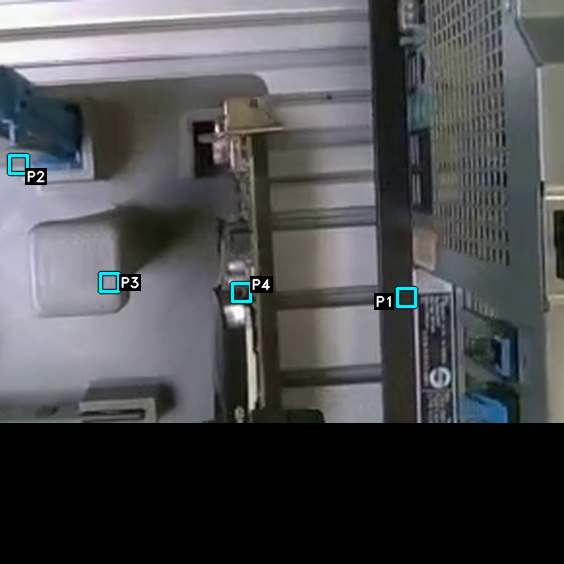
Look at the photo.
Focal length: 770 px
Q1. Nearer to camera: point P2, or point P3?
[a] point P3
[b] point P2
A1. a

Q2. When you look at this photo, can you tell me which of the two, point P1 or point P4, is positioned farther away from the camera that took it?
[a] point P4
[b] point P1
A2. b

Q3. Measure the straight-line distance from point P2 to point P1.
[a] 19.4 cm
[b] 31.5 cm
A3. a

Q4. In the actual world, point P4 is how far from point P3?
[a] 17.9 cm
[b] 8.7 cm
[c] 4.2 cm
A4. b

